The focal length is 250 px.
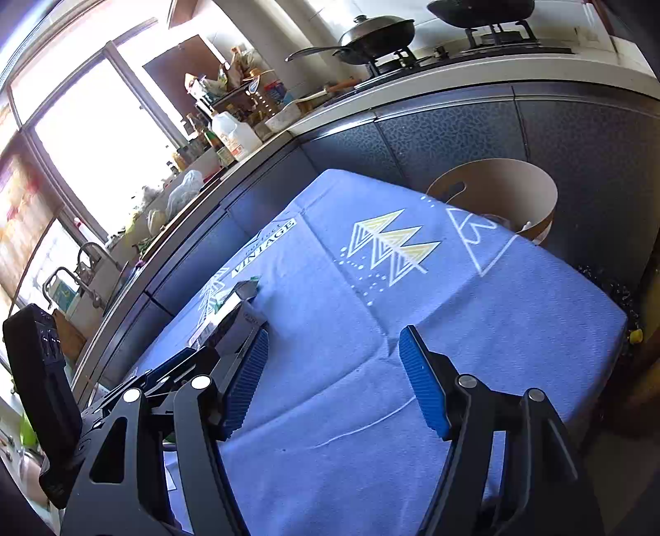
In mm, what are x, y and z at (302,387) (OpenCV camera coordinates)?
(-29, 116, 231)

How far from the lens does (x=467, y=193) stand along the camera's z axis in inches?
15.82

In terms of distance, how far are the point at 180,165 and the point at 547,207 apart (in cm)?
146.0

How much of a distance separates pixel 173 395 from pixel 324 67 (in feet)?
4.396

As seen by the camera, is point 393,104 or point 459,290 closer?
point 459,290

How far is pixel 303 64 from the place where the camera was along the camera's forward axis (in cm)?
97.6

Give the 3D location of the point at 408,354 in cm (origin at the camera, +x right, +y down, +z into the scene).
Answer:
(3.4, 3.8, 10.5)

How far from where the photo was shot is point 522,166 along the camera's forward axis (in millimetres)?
304

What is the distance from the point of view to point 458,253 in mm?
227

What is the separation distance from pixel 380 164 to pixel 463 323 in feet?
2.101

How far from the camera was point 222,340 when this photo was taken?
0.941 feet

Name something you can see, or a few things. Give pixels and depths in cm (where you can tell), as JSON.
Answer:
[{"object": "carton", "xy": [230, 320], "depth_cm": 29.2}, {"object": "black trash bag", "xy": [610, 289]}, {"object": "beige round bin", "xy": [502, 197], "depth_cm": 37.6}]

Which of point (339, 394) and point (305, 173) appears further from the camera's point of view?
point (305, 173)

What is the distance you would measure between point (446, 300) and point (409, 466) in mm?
142

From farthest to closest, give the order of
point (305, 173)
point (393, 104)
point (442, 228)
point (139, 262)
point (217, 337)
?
point (305, 173)
point (139, 262)
point (393, 104)
point (217, 337)
point (442, 228)

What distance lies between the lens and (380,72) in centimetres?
61.0

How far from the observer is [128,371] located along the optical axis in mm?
617

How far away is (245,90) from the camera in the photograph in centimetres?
101.4
